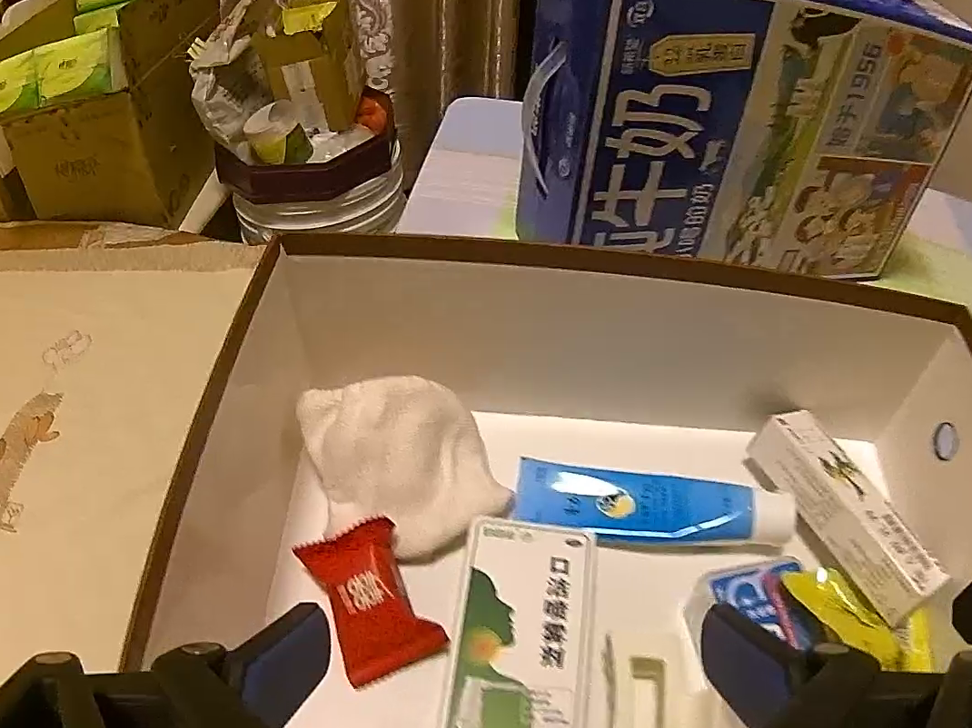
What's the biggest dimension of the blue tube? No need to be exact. 14 centimeters.
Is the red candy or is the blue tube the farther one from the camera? The blue tube.
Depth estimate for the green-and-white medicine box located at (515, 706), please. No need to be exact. 25 centimeters.
